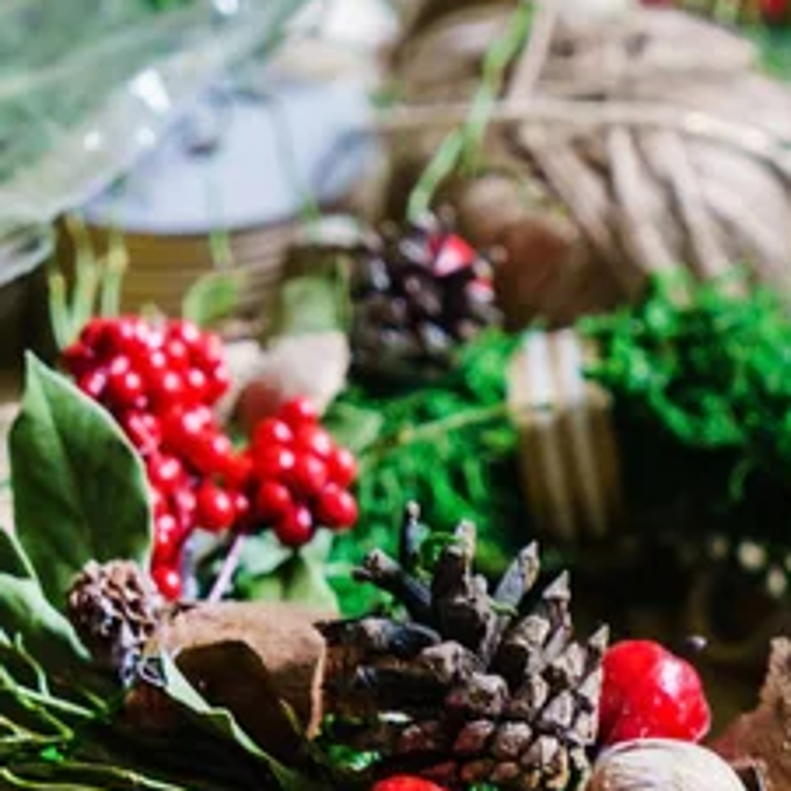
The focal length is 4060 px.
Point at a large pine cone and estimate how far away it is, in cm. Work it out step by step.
Position in the image: (474, 670)
Opposite edges: (362, 575), (589, 750)
Apparent size = √((589 - 362)² + (750 - 575)²) = 287 px
Real size ≈ 5.1 cm
Depth = focal length · real size / apparent size = 4060 · 5.1 / 287 = 72.1 cm
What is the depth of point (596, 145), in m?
0.933
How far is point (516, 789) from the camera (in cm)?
72.0
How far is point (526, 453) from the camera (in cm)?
85.2
